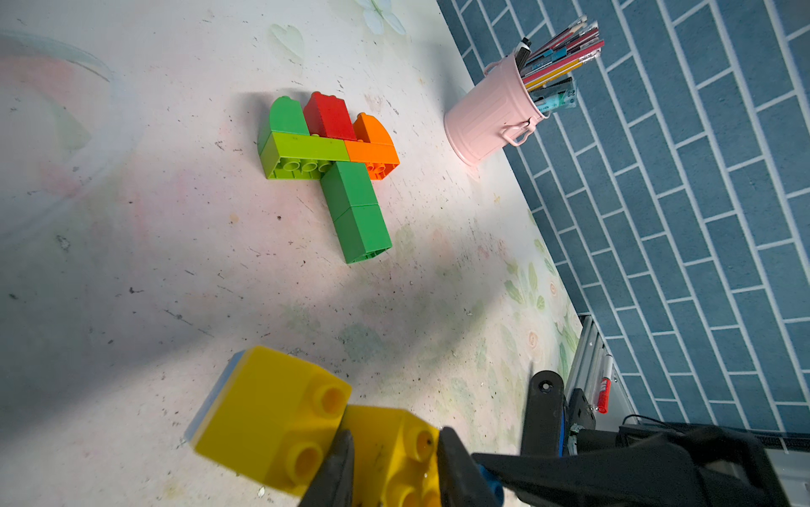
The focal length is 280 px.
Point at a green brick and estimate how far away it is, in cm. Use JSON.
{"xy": [361, 229], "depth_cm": 24.0}
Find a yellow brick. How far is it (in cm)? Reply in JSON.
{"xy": [265, 430], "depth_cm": 7.5}
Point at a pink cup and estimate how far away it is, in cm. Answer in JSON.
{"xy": [496, 115], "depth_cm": 38.5}
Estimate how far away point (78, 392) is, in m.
0.14
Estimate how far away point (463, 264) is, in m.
0.38
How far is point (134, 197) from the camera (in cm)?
17.4
